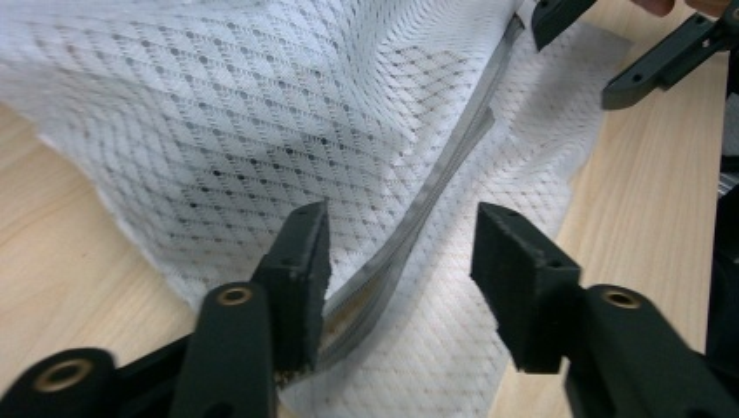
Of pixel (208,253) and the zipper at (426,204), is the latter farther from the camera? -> Yes
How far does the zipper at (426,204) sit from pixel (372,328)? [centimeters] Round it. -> 6 cm
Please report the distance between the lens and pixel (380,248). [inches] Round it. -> 6 in
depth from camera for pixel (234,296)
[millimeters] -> 69 mm
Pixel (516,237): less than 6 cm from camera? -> No
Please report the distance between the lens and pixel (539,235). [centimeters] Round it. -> 8 cm
